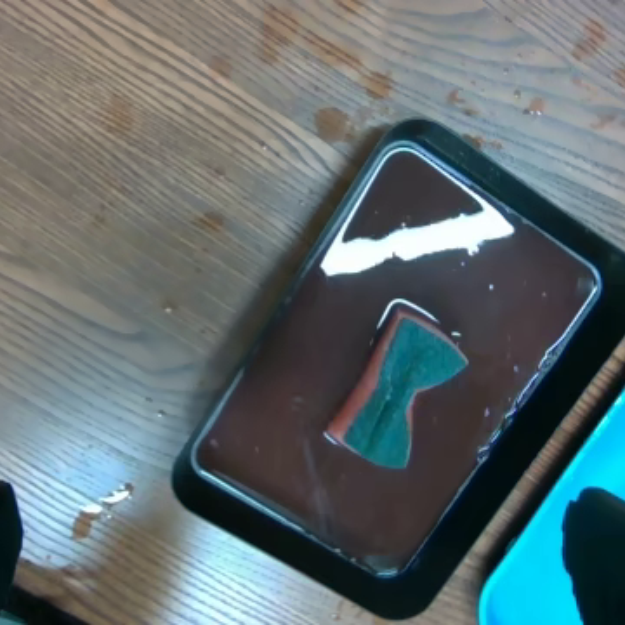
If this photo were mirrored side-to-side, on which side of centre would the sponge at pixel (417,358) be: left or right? left
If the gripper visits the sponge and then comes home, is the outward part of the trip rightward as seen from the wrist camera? yes
